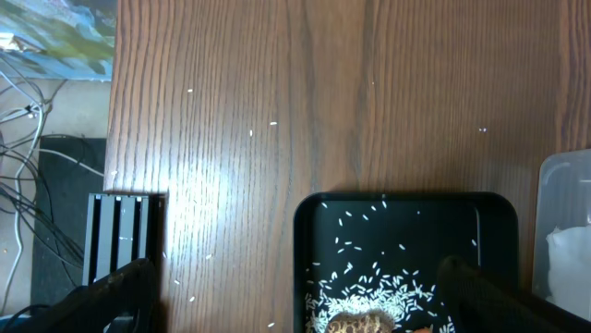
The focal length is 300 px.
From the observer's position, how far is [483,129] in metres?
0.291

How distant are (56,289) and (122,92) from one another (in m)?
1.216

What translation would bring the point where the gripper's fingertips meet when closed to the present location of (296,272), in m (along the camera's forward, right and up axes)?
(0.176, 0.000, -0.061)

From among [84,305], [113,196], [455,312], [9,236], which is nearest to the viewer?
[84,305]

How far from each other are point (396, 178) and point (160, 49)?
271 millimetres

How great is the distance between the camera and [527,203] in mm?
287

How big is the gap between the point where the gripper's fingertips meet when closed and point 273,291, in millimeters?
217

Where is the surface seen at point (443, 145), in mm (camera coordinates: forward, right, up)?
(292, 143, 21)

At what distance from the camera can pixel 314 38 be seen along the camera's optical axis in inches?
11.82

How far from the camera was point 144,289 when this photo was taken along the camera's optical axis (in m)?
0.088

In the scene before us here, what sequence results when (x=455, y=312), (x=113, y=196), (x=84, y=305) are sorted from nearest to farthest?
(x=84, y=305) → (x=455, y=312) → (x=113, y=196)

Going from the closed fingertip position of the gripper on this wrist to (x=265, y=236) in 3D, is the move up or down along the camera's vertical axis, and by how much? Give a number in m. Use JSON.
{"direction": "down", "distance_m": 0.034}

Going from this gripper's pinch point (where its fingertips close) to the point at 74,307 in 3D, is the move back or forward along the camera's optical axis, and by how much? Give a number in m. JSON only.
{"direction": "back", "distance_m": 0.034}

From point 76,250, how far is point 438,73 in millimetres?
1341

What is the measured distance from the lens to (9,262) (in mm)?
1129

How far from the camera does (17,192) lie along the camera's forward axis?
1142 mm

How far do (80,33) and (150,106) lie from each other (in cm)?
70.1

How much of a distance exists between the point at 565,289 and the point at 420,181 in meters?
0.155

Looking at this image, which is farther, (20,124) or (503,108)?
(20,124)

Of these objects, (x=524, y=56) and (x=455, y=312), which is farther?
(x=524, y=56)

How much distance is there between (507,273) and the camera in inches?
10.02

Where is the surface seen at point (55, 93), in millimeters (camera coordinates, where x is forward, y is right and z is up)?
(1161, -947, 287)

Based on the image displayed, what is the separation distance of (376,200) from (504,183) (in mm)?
126

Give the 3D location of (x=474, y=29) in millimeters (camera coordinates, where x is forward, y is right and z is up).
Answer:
(295, 175, 137)

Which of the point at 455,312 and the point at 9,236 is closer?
the point at 455,312

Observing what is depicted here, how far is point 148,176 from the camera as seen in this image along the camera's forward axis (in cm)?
30.1

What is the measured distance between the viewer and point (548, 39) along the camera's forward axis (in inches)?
11.50
